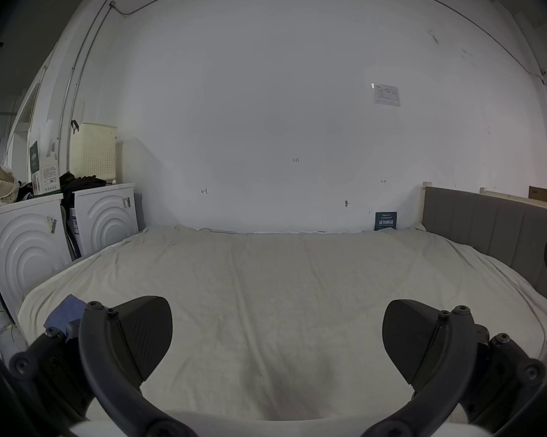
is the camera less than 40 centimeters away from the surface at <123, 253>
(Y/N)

N.

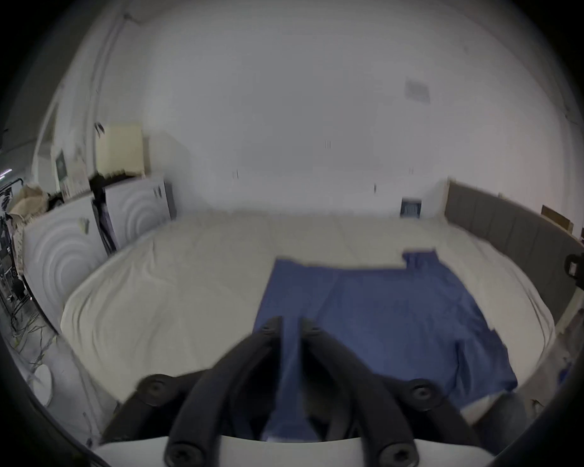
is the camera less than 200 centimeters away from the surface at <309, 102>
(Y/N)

Y.

